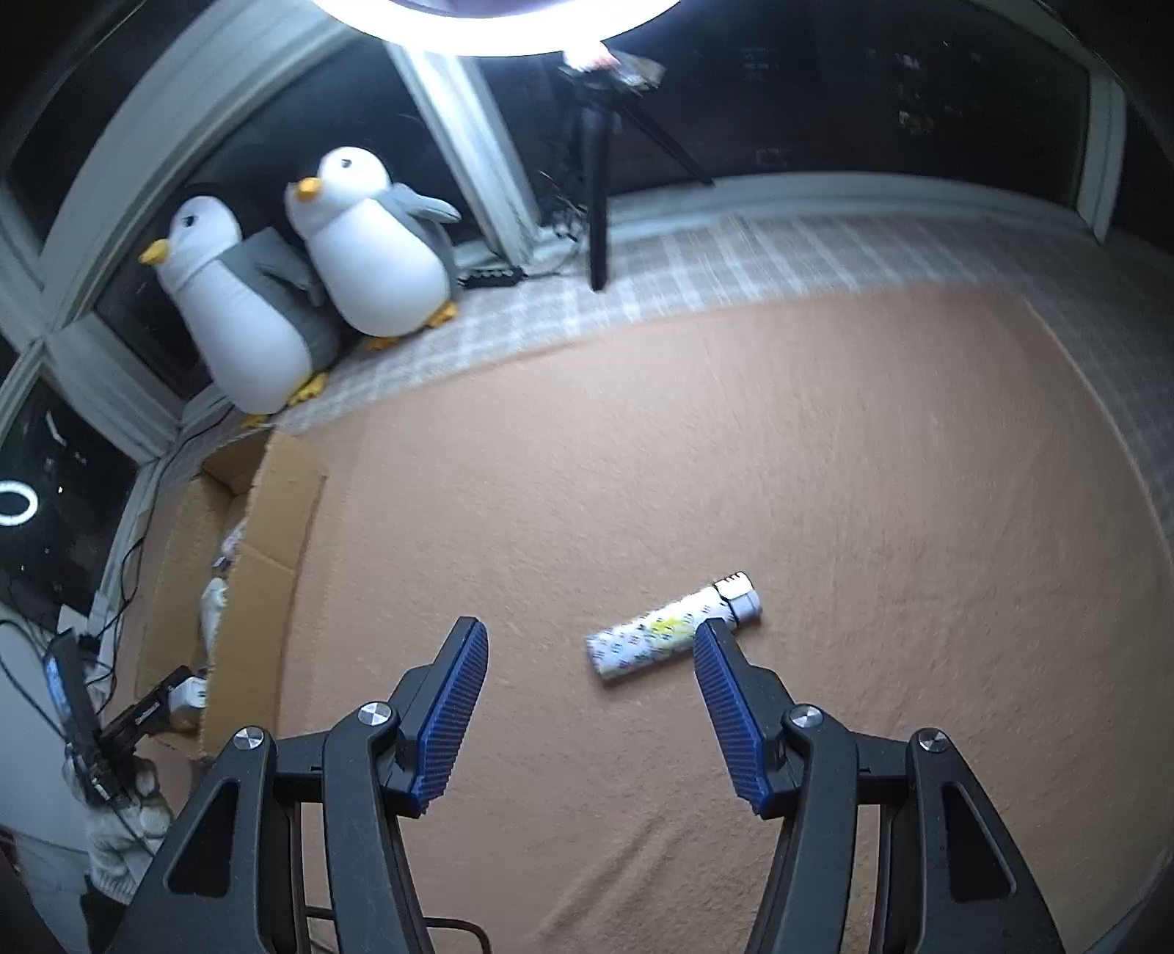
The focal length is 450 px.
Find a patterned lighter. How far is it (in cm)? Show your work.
Position in the image: (672, 628)
Edge pixels: (591, 662), (756, 593)
Span in the image = √((756 − 591)² + (662 − 593)²) = 179 px
Real span ≈ 8.3 cm
Depth = focal length × real span ÷ span in the image = 450 × 8.3 ÷ 179 = 20.9 cm
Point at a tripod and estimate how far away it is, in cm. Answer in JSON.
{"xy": [599, 184], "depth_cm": 29.2}
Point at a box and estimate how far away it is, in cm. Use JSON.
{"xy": [250, 573], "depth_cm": 24.4}
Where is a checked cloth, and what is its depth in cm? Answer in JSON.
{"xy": [734, 265], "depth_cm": 33.2}
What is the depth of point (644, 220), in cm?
39.6
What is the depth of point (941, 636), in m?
0.167
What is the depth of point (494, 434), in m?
0.303
